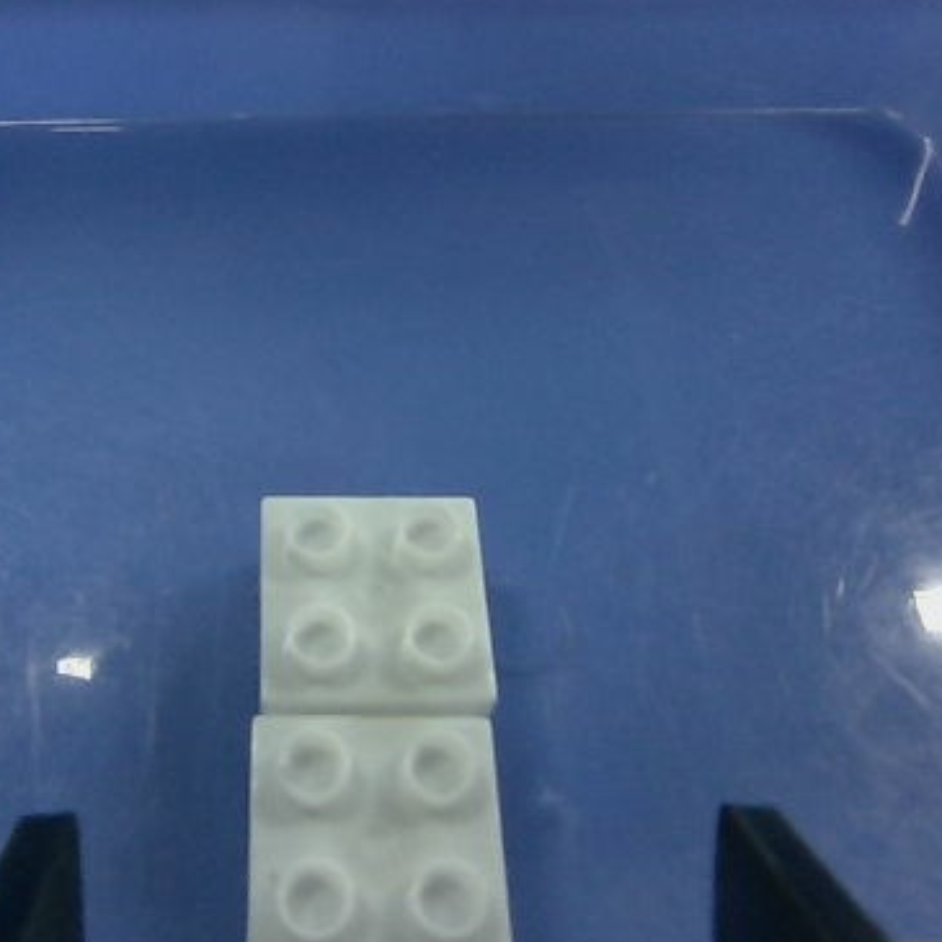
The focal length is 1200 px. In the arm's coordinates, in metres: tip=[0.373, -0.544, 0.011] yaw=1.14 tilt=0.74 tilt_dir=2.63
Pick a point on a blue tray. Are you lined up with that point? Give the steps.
Blue tray: pixel (703, 251)
Going straight down, the gripper lands at: (394, 856)
Gap right in the picture ≈ 0.067 m
Gap up in the picture ≈ 0.118 m
Picture right, in the arm's axes = (cos(yaw), sin(yaw)) = (cos(1.14), sin(1.14)) = (0.418, 0.909)
Picture up, in the arm's axes = (-sin(yaw), cos(yaw)) = (-0.909, 0.418)
Move = gap right × picture right + gap up × picture up = 0.067 × (0.418, 0.909) + 0.118 × (-0.909, 0.418) = (-0.079, 0.110) m
Goal = tip + move = (0.373, -0.544) + (-0.079, 0.110) = (0.294, -0.434) m
Length of the move = √((-0.079)² + 0.110²) = 0.135 m
Lined up (within 0.02 m)? 0.135 ≥ 0.02, so no
